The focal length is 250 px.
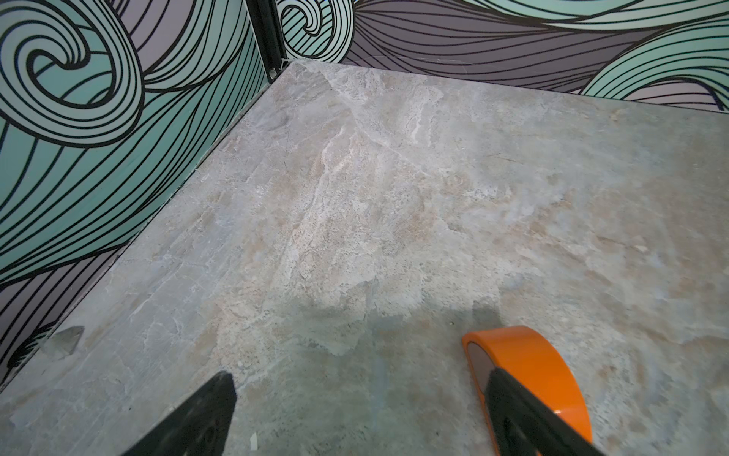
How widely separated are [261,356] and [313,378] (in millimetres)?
37

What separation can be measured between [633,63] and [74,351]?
0.60 m

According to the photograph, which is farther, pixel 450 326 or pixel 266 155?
pixel 266 155

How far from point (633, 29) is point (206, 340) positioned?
519mm

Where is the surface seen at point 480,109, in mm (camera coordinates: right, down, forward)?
(145, -139, 308)

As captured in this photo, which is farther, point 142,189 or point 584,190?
point 142,189

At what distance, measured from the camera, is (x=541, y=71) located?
0.33 meters

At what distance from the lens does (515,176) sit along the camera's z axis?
0.802 feet

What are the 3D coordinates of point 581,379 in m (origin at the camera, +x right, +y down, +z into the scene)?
(0.132, 0.081, 0.152)

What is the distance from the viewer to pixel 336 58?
1.278 feet

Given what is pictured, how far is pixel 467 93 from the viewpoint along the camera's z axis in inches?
12.93

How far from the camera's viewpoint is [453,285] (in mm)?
187

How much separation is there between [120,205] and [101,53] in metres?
0.13

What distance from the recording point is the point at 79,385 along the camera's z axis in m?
0.16

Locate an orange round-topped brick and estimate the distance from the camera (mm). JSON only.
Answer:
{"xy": [529, 355], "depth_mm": 127}

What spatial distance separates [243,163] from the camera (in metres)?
0.27

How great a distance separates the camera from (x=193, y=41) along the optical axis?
0.969 ft

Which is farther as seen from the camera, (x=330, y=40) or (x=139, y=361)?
(x=330, y=40)
